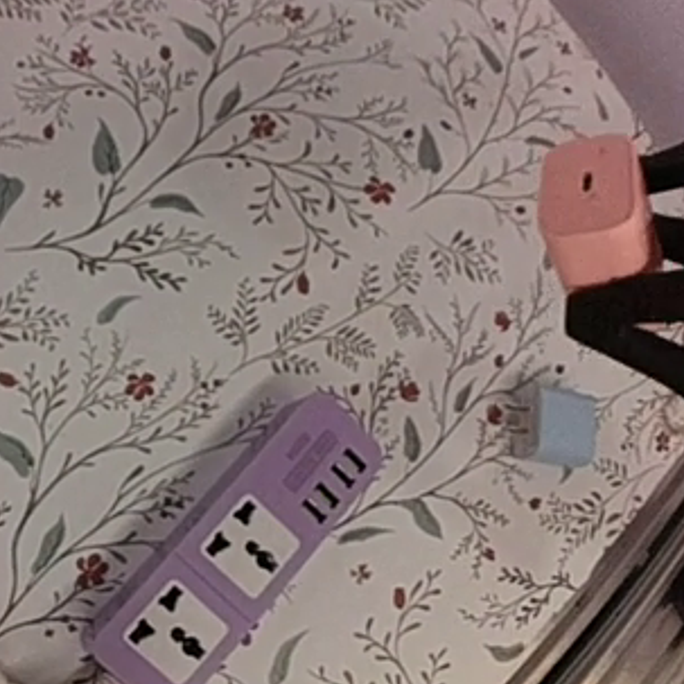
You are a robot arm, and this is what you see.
- A vertical line starts at the photo's centre and slides sideways. To cross the purple power strip before reaching a side edge, which way should it slide, left or right?
- Left.
- Is it true that the purple power strip is anywhere but the left half of the image?
- No.
